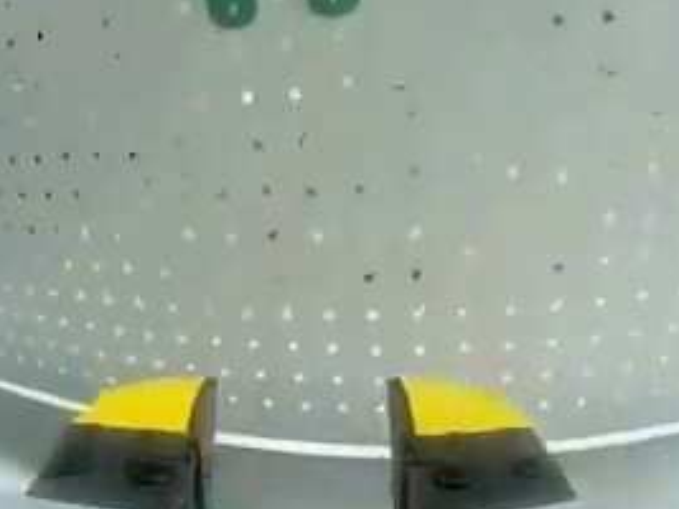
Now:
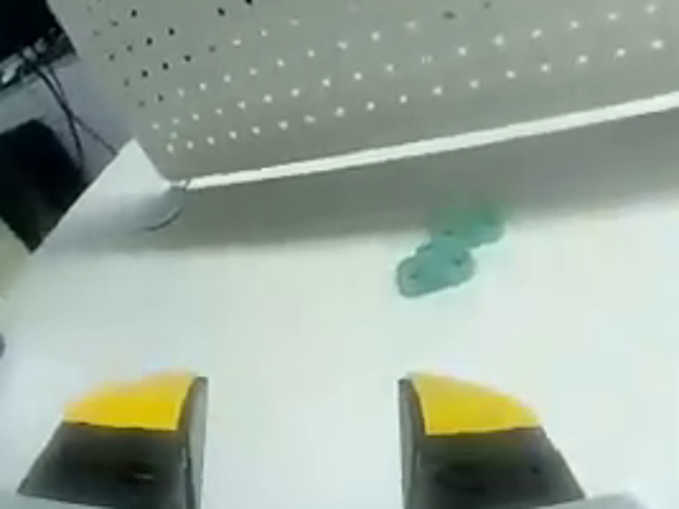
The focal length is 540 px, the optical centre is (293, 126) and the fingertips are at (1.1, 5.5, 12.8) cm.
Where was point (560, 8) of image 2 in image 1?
[407, 333]
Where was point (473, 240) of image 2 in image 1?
out of view
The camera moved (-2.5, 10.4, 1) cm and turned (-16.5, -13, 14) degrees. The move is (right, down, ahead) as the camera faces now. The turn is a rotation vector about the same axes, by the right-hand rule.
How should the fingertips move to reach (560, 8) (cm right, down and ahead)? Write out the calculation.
Match in image 1: (407, 333)
Lens distortion: too large to triangulate
Depth ≈ 29.6 cm
Right of the camera ≈ 16.3 cm
Down from the camera ≈ -7.2 cm
From the fingertips = (right, down, depth) - fingertips = (16.3, -7.2, 29.6) - (1.1, 5.5, 12.8) = (15.2, -12.7, 16.8) cm
Between the fingers? no
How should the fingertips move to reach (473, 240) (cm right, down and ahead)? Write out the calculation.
Match in image 1: out of view, so can't triangulate
Depth ≈ 29.7 cm
Right of the camera ≈ 10.5 cm
Down from the camera ≈ 6.6 cm
From the fingertips = (right, down, depth) - fingertips = (10.5, 6.6, 29.7) - (1.1, 5.5, 12.8) = (9.4, 1.1, 16.9) cm
Between the fingers? no
